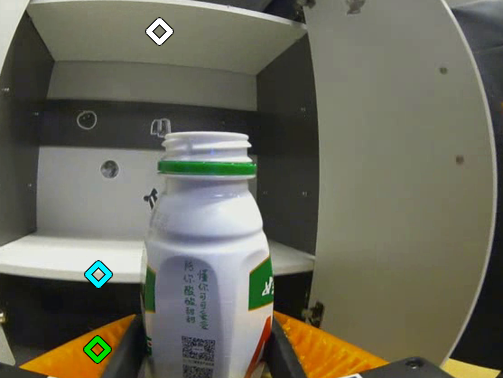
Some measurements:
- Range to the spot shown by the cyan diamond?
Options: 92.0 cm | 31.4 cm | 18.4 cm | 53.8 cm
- 31.4 cm
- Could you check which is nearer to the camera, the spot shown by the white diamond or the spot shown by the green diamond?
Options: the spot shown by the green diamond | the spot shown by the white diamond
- the spot shown by the green diamond
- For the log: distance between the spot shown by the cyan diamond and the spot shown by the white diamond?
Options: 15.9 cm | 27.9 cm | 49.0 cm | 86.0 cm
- 49.0 cm
